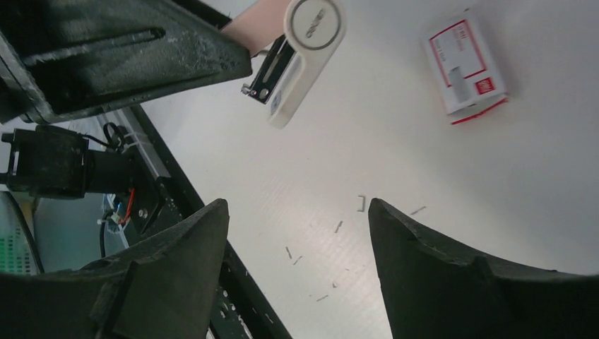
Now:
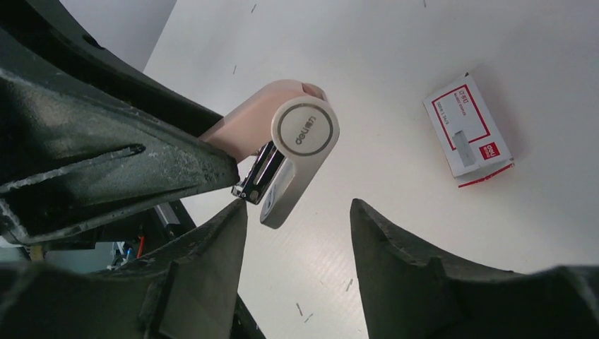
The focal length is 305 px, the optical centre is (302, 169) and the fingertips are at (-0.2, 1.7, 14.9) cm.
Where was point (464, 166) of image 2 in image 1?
[458, 102]
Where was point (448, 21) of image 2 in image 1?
out of view
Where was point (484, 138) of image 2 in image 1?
[480, 74]
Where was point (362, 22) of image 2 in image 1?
out of view
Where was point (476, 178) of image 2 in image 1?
[469, 114]
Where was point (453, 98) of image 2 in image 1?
[452, 34]
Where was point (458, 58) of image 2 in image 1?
out of view
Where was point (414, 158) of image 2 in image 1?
[410, 99]
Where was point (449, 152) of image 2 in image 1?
[444, 89]
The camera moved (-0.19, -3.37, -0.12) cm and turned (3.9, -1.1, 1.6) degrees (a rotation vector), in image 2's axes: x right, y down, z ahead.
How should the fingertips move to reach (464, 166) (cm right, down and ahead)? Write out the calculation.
Same point in image 1: (458, 102)
Lens distortion: small
Corrected for the turn = (458, 102) rotated by (-3.9, 1.1, -1.6) degrees = (462, 119)
Disparity in y = 119 - 166 = -47 px
Pixels from centre = 119 - 169 = -50 px
Depth = (focal length * move down - pixels from centre * move ahead) / disparity = (305 * (-3.37) - (-50) * (-0.12)) / (-47) = (-1027.85 - 6) / (-47) = -1033.85 / (-47) = 22.0 cm
Right of the camera ≈ 11.8 cm
Down from the camera ≈ -0.3 cm
From the fingertips = (right, down, depth) - fingertips = (11.8, -0.3, 22.0) - (-0.2, 1.7, 14.9) = (12.0, -2.0, 7.1) cm
Between the fingers? no
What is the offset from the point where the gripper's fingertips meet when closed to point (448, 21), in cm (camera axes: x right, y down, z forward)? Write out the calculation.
Same point in image 1: out of view, so can't triangulate
Depth by eye ≈ 25.2 cm
Right of the camera ≈ 12.2 cm
Down from the camera ≈ -12.4 cm
From the fingertips = (right, down, depth) - fingertips = (12.2, -12.4, 25.2) - (-0.2, 1.7, 14.9) = (12.4, -14.1, 10.3) cm
Between the fingers? no
